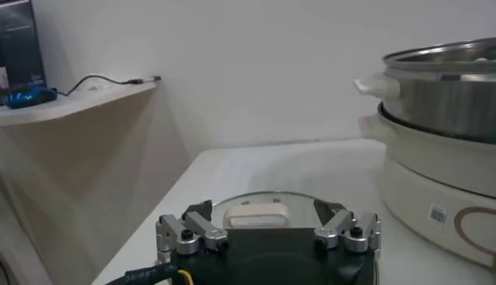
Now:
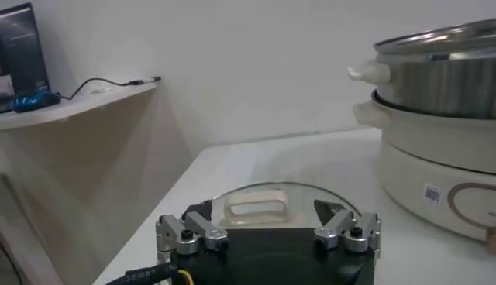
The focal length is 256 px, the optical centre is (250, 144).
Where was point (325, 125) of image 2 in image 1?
[326, 133]
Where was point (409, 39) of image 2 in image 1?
[419, 52]
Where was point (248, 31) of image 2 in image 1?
[252, 34]
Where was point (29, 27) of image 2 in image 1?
[28, 18]
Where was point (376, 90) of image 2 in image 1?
[382, 104]
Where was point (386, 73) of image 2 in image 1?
[396, 89]
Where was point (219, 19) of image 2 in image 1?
[223, 21]
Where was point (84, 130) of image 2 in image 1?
[80, 127]
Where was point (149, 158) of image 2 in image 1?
[146, 158]
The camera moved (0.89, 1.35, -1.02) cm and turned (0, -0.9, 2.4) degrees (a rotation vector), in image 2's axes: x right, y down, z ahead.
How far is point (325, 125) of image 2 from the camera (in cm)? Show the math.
In image 1: (326, 133)
Lens distortion: small
With the camera's turn undone = (326, 133) rotated by (0, 0.9, -2.4) degrees = (330, 130)
Disparity in x = 330 - 325 = 5 px, too small to triangulate
Estimated depth ≈ 68.1 cm
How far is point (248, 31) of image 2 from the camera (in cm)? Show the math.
In image 1: (252, 34)
Lens distortion: small
With the camera's turn undone = (252, 34) rotated by (0, 0.9, -2.4) degrees = (251, 34)
Disparity in x = 251 - 248 = 3 px, too small to triangulate
Estimated depth ≈ 63.3 cm
